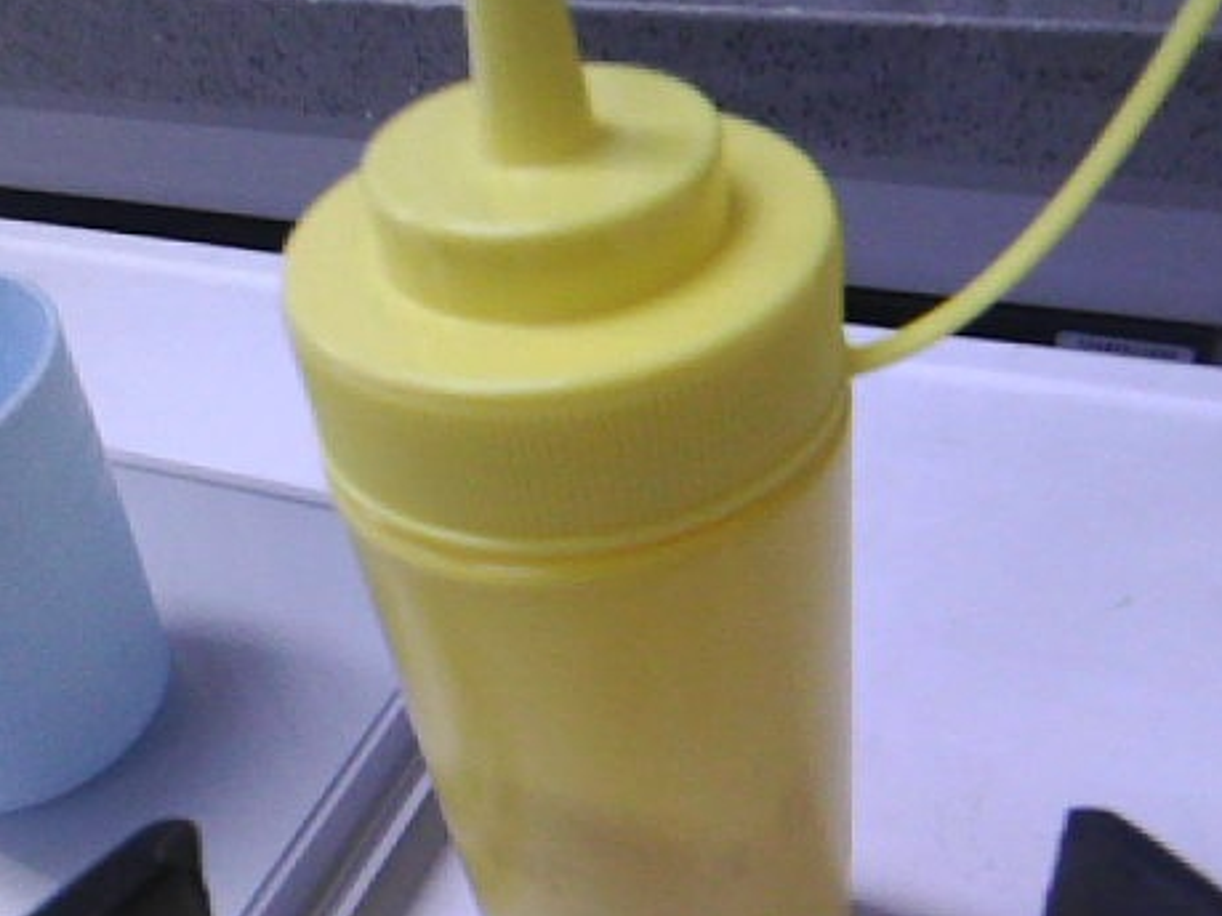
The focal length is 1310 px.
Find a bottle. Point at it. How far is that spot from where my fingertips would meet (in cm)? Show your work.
Where the fingertips would meet: at (661, 915), depth ≈ 11.7 cm
Bottle: at (568, 291), depth ≈ 12.7 cm
Forward = object depth - fingertip depth = 12.7 - 11.7 = 1.0 cm
Right of the fingertips ≈ -0.9 cm
Down from the fingertips ≈ -5.7 cm
Total distance = √(forward² + right² + down²) = √(1.0² + (-0.9)² + (-5.7)²) = 5.9 cm
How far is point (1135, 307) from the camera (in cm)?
39.0
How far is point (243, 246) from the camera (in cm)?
50.6
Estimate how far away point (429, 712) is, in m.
0.17
